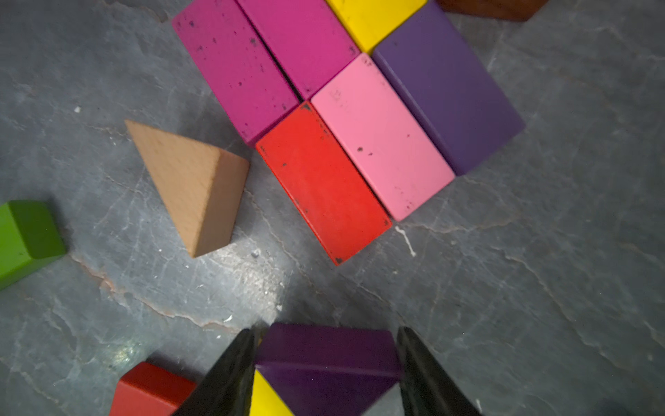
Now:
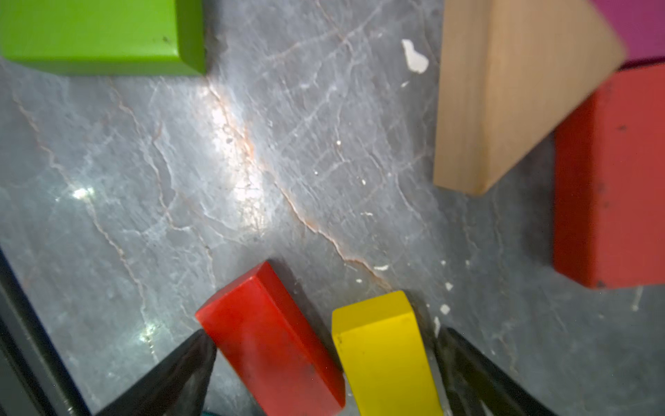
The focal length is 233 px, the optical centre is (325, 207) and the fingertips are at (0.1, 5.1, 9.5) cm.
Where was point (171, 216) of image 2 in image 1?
[80, 356]
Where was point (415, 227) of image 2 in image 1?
[234, 278]
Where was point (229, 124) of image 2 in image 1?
[92, 274]
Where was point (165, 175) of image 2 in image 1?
[66, 329]
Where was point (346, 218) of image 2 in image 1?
[188, 296]
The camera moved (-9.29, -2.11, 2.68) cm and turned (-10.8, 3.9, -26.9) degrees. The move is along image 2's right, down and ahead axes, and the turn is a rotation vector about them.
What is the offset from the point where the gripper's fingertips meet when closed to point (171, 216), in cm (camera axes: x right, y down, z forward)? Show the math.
Match in image 1: (80, 356)
Lens distortion: small
Without the rotation = (80, 356) rotated by (10.8, -3.9, 26.9) degrees = (26, 182)
Shift in x = 26 − 171 = -145 px
Pixels from centre = 26 − 325 = -299 px
Depth = (focal length × move right − pixels from centre × move ahead) / shift = (233 × (-9.29) − (-299) × 2.68) / (-145) = (-2164.57 − (-801.32)) / (-145) = -1363.25 / (-145) = 9.4 cm
Right of the camera = (x − centre x) × depth / focal length = (171 − 325) × 9.4 / 233 = -6.2 cm
Down from the camera = (y − centre y) × depth / focal length = (216 − 207) × 9.4 / 233 = 0.4 cm
Offset = (right, down, depth) − fingertips = (-6.2, 0.4, 9.4) − (0.1, 5.1, 9.5) = (-6.3, -4.7, -0.1) cm
Would the fingertips close on that exact spot? no
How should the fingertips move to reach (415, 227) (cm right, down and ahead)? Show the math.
Match in image 1: (234, 278)
Lens distortion: small
Without the rotation = (234, 278) rotated by (10.8, -3.9, 26.9) degrees = (205, 183)
Shift in x = 205 − 415 = -210 px
Pixels from centre = 205 − 325 = -120 px
Depth = (focal length × move right − pixels from centre × move ahead) / shift = (233 × (-9.29) − (-120) × 2.68) / (-210) = (-2164.57 − (-321.6)) / (-210) = -1842.97 / (-210) = 8.8 cm
Right of the camera = (x − centre x) × depth / focal length = (415 − 325) × 8.8 / 233 = 3.4 cm
Down from the camera = (y − centre y) × depth / focal length = (227 − 207) × 8.8 / 233 = 0.8 cm
Offset = (right, down, depth) − fingertips = (3.4, 0.8, 8.8) − (0.1, 5.1, 9.5) = (3.3, -4.3, -0.7) cm
Would the fingertips close on that exact spot? no
